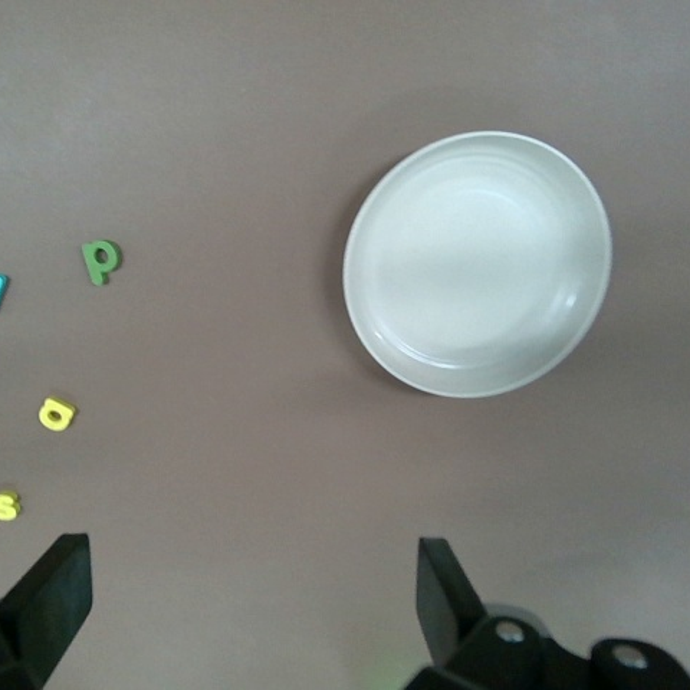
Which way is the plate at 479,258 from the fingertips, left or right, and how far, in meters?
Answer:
Maybe 0.155m to the right.
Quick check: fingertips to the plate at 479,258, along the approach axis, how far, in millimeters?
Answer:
Roughly 275mm.
